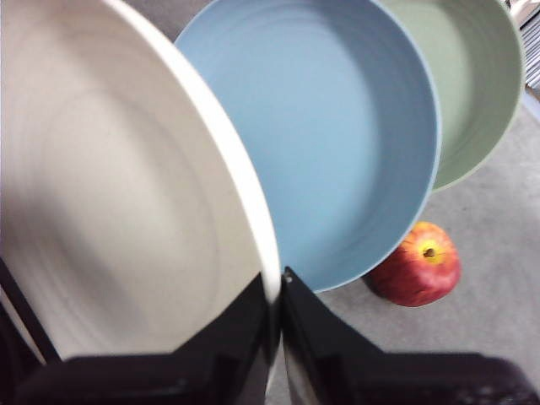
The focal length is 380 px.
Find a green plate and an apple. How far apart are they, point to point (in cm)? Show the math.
Green plate: pixel (467, 40), depth ~ 32.5 cm
Apple: pixel (420, 272), depth ~ 31.5 cm
Difference across the image ~ 19.9 cm
Depth difference = 32.5 - 31.5 = 1.0 cm
Distance = sqrt(difference across the image**2 + depth difference**2) = sqrt(19.9**2 + 1.0**2) = 19.9 cm
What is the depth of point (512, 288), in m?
0.448
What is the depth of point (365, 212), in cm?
24.2
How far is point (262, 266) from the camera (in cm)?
11.0
